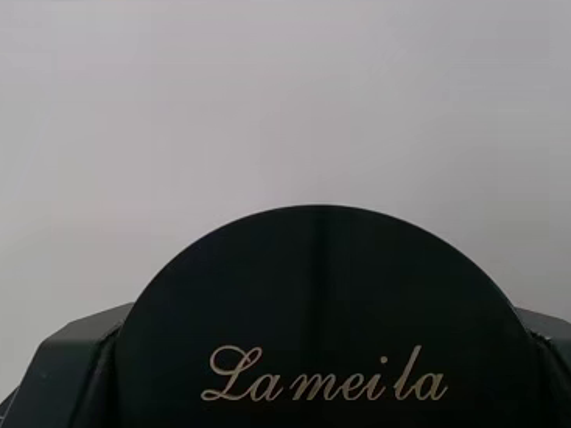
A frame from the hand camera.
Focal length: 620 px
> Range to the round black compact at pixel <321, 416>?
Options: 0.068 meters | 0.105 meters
0.068 meters
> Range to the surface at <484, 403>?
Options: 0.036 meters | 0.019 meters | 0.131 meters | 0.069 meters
0.069 meters
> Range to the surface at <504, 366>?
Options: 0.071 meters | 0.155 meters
0.071 meters
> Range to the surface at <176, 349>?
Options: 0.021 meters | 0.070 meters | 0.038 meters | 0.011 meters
0.070 meters
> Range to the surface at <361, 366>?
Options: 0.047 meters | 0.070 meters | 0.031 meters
0.070 meters
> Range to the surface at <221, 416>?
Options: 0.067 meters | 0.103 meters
0.067 meters
